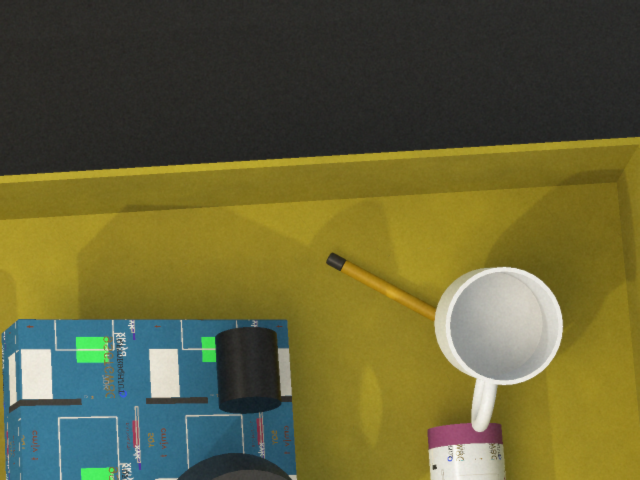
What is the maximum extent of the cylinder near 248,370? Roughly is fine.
6 cm or so.
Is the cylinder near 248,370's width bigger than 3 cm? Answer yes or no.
yes
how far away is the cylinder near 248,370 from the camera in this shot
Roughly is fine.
Looks like 145 cm.
